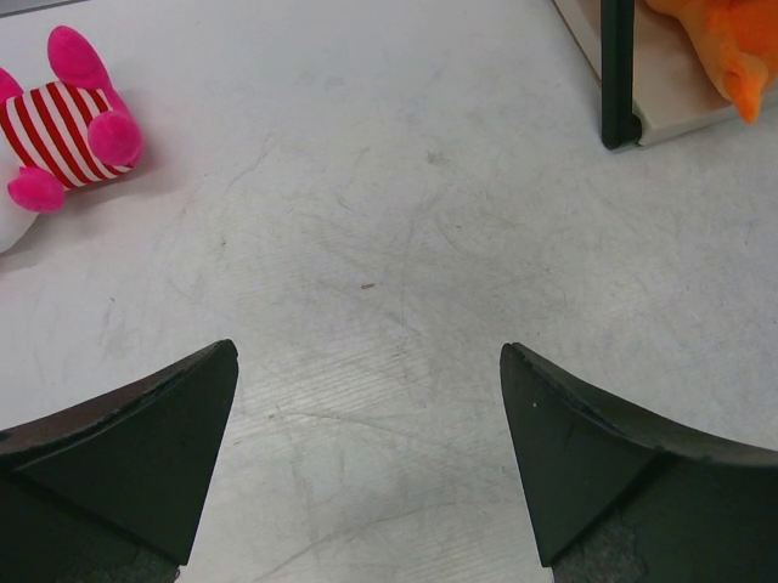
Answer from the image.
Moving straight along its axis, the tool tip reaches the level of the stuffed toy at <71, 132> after 22.5 cm.
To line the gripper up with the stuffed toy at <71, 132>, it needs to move 22.8 cm to the left.
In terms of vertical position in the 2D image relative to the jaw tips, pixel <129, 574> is further down.
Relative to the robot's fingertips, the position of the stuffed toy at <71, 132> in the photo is higher.
